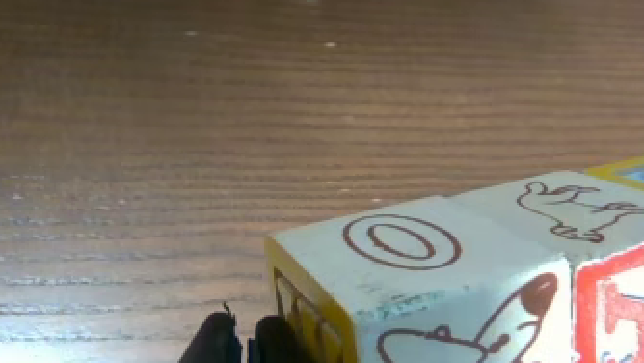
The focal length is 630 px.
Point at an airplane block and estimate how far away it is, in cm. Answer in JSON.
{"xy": [423, 298], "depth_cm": 7.6}
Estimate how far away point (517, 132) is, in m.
0.252
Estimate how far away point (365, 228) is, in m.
0.097
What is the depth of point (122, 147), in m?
0.197
